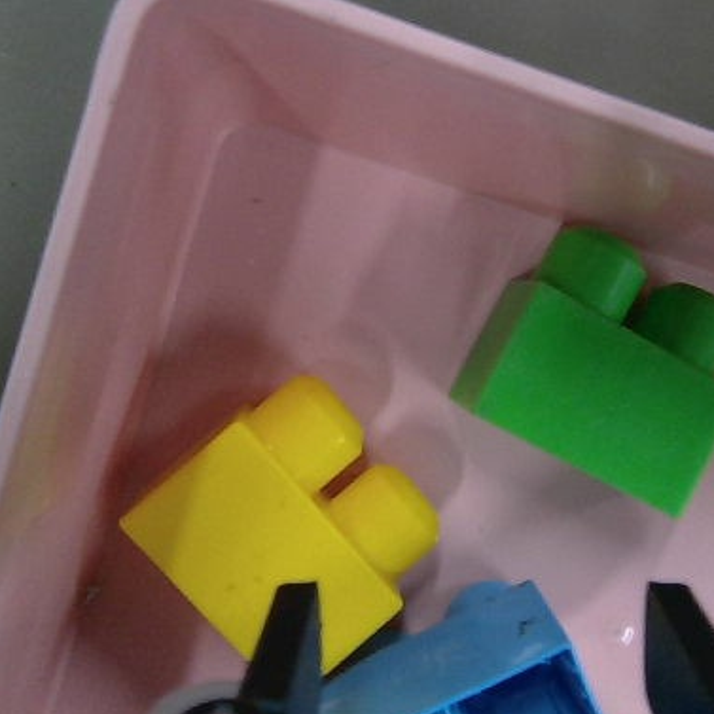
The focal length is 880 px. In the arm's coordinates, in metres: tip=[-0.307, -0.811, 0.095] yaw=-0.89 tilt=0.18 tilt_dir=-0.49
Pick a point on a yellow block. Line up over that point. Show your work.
Yellow block: at (237, 523)
Spot straight below the gripper: (431, 516)
Gap right in the image ≈ -0.049 m
Gap up in the image ≈ 0.003 m
Image right, in the arm's axes = (cos(yaw), sin(yaw)) = (cos(-0.89), sin(-0.89)) = (0.629, -0.777)
Image up, in the arm's axes = (-sin(yaw), cos(yaw)) = (0.777, 0.629)
Move = gap right · image right + gap up · image up = -0.049 · (0.629, -0.777) + 0.003 · (0.777, 0.629) = (-0.028, 0.040) m
New position = tip + move = (-0.307, -0.811) + (-0.028, 0.040) = (-0.335, -0.771) m
Distance to move = √((-0.028)² + 0.040²) = 0.049 m
Lined up to begin with (within 0.02 m)? 0.049 ≥ 0.02, so no
